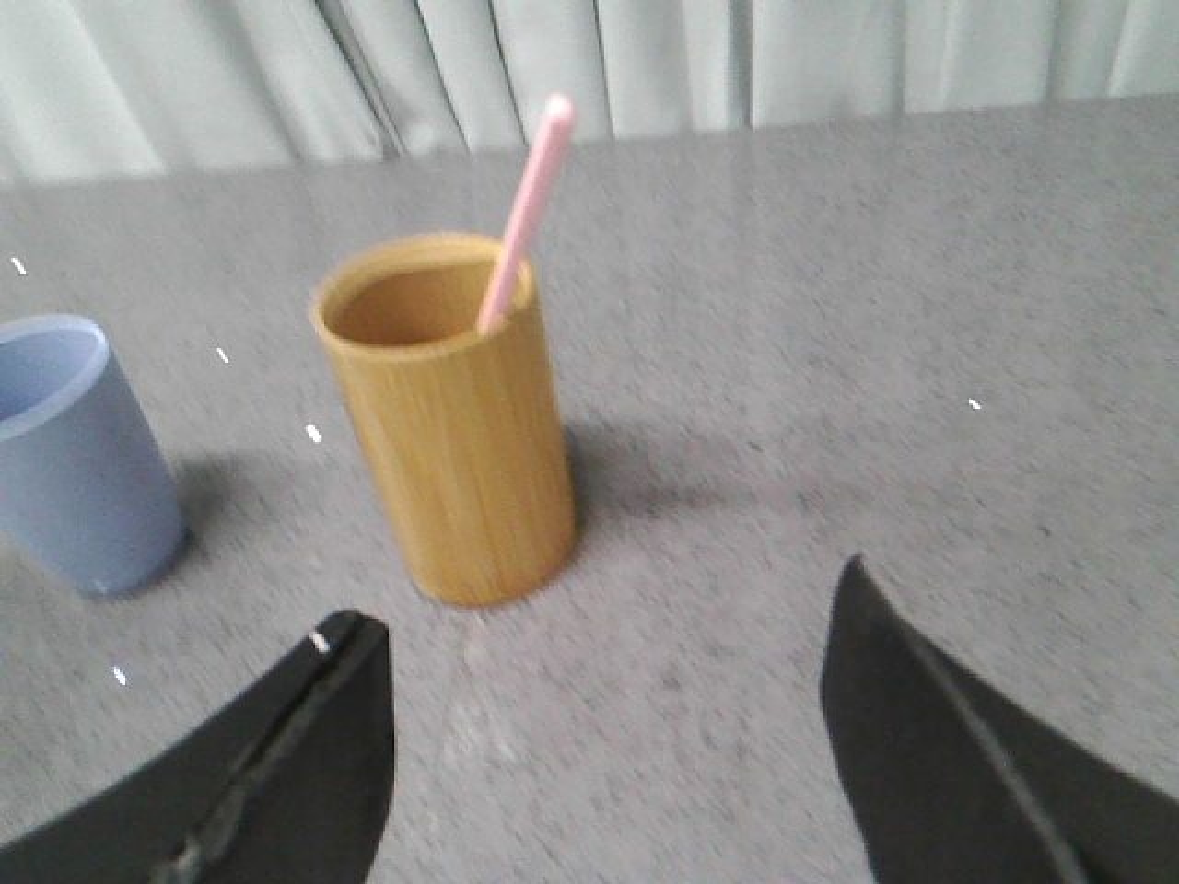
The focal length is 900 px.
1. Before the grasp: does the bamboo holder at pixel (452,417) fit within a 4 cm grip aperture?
no
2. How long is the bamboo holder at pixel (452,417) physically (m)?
0.152
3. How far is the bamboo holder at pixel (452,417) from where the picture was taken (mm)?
317
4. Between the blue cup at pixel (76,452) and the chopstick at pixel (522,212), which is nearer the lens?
chopstick
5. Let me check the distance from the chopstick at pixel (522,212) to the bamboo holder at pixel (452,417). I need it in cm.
7.9
